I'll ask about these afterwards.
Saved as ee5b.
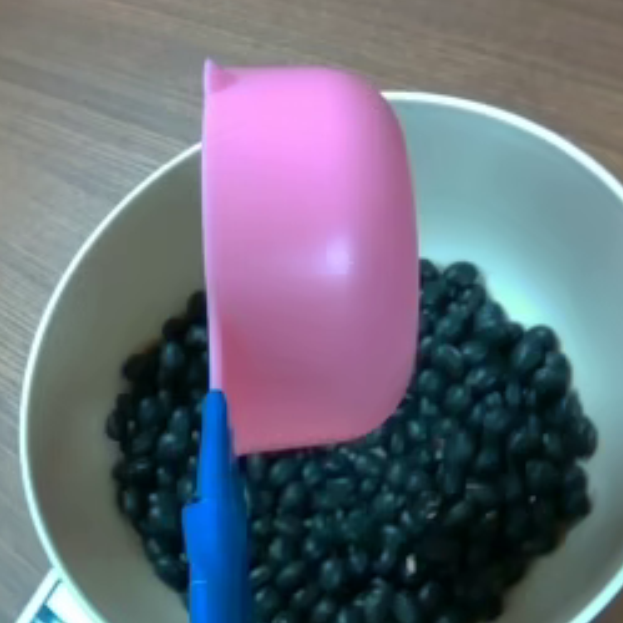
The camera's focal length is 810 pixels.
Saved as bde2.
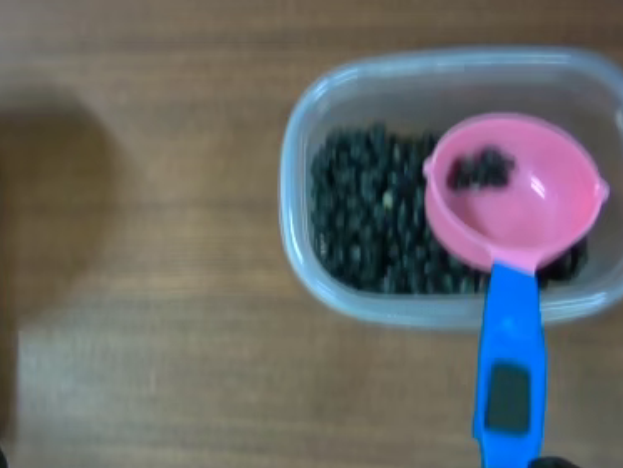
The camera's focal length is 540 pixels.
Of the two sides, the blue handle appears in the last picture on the right.
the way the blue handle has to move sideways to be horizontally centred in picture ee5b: right.
